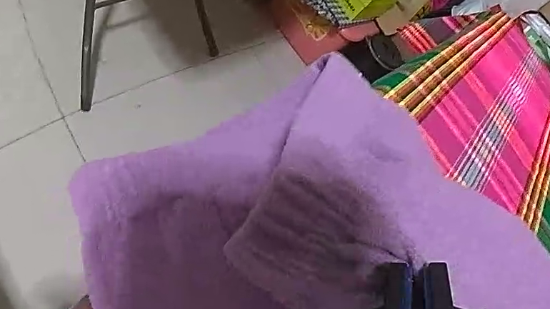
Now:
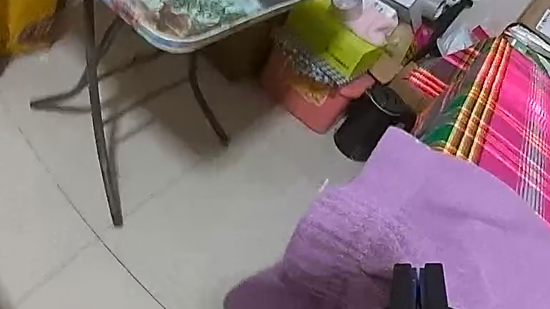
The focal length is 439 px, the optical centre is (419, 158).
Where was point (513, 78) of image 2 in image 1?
[501, 54]
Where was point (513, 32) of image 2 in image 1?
[529, 19]
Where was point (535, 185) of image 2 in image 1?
[480, 163]
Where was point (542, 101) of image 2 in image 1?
[525, 86]
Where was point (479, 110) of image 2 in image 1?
[446, 70]
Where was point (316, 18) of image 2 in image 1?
out of view
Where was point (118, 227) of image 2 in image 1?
[84, 112]
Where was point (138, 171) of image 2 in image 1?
[119, 61]
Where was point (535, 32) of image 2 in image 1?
out of view
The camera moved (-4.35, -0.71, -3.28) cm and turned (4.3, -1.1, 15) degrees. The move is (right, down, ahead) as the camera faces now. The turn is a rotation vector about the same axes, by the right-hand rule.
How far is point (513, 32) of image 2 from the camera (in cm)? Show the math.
Match in image 1: (529, 19)
Lens distortion: too large to triangulate
Depth ~ 128.9 cm
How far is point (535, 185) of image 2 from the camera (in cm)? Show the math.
Match in image 1: (480, 163)
Lens distortion: small
Corrected for the turn = (480, 163) rotated by (-4.3, 1.1, -15) degrees = (492, 179)
Disparity in x = 492 - 535 = -43 px
Pixels from centre = 492 - 419 = 73 px
Depth = (focal length * move right - pixels from centre * move ahead) / disparity = (439 * (-4.35) - 73 * (-3.28)) / (-43) = (-1909.65 - (-239.44)) / (-43) = -1670.21 / (-43) = 38.8 cm
